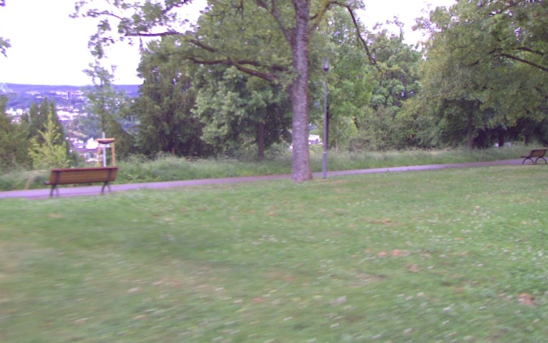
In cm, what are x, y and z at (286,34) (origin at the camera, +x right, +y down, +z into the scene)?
(32, -336, 1383)

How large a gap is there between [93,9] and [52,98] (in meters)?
31.3

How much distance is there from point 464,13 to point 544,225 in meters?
16.7

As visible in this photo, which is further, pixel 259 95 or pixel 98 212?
pixel 259 95

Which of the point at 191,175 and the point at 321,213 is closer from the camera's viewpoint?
the point at 321,213

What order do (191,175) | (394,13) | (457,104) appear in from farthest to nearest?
(457,104), (191,175), (394,13)

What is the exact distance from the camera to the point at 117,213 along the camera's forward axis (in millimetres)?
8395

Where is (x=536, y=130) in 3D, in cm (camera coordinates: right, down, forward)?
(2353, -362, 4986)

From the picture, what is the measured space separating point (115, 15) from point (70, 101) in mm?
34224

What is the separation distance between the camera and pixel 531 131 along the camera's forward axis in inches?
1694

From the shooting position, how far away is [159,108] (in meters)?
30.1

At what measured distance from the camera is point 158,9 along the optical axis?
45.0 ft

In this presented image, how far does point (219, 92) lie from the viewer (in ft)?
76.3

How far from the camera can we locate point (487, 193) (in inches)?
431

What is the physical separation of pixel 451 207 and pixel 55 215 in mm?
6212

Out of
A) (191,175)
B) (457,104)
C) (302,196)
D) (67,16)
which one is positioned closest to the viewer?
(302,196)

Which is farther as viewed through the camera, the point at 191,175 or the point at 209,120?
the point at 209,120

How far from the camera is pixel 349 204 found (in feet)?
31.1

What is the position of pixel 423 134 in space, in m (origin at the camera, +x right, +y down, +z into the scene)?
(14.36, -3.47, 53.15)

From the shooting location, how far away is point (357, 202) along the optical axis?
389 inches

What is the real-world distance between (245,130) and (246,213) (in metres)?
15.2

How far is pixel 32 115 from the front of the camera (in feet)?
139

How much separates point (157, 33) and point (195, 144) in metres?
17.7
